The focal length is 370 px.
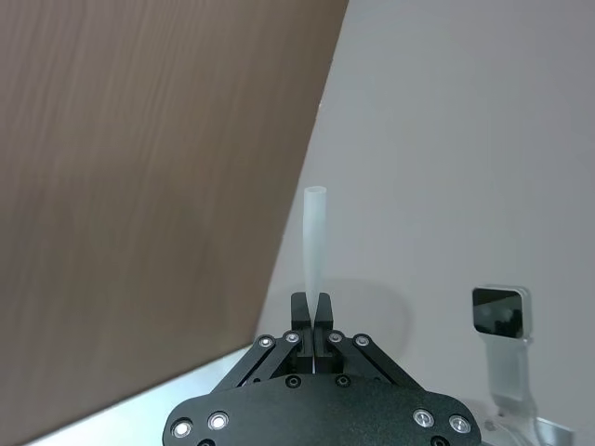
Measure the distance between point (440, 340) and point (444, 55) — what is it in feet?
1.90

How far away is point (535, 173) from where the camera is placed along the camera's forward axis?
67.6 centimetres

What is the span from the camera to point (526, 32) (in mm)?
686

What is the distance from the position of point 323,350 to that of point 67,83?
1.152ft

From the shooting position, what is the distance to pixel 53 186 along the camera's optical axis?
0.36 metres

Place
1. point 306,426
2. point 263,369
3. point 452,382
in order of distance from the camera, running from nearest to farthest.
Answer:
point 306,426 → point 263,369 → point 452,382

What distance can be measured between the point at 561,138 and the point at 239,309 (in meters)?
0.70

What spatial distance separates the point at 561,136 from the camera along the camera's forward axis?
66.1cm

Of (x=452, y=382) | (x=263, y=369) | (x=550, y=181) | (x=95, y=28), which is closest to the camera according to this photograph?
(x=263, y=369)

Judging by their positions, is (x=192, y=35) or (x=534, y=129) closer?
(x=192, y=35)

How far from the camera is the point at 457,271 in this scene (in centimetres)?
72.4

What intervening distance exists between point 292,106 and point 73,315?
53.0 cm

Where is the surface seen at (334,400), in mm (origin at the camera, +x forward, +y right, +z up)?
(126, 13, -61)

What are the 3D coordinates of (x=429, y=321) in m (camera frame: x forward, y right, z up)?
(0.741, 0.269, -0.198)

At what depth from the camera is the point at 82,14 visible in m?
0.34

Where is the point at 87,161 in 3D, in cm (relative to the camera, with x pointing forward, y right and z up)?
(38.4, -22.0, 6.7)

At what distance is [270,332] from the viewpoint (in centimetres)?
86.6

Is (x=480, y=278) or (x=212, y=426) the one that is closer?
(x=212, y=426)

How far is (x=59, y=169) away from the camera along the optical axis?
0.36 meters

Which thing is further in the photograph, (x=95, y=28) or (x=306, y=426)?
(x=95, y=28)

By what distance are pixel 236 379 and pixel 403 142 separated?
0.71 meters

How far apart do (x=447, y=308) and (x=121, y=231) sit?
610 millimetres

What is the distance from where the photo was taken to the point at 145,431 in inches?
19.09
